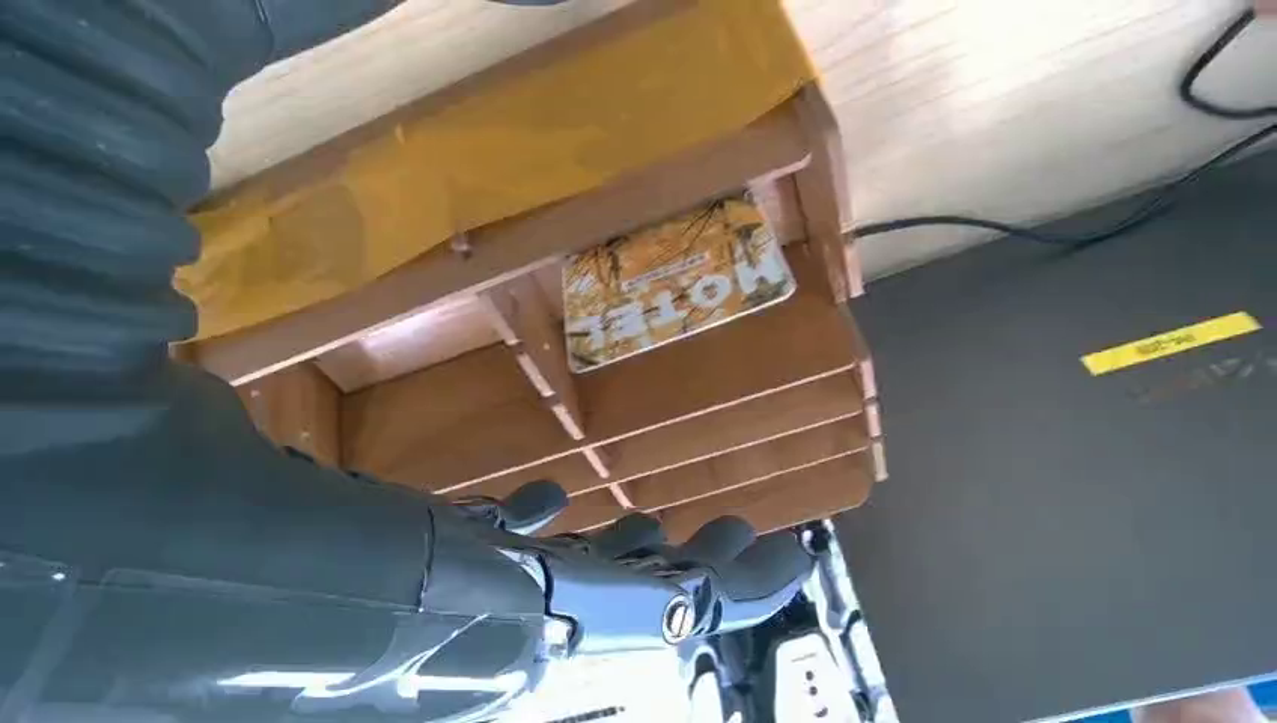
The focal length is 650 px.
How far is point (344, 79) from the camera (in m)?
0.192
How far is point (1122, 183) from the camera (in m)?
0.359
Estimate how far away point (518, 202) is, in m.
0.183
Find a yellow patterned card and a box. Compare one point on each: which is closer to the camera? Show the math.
Yellow patterned card: pixel (679, 279), depth ≈ 15.9 cm
Box: pixel (497, 226), depth ≈ 18.4 cm
Compare the depths: 15.9 < 18.4
Answer: yellow patterned card
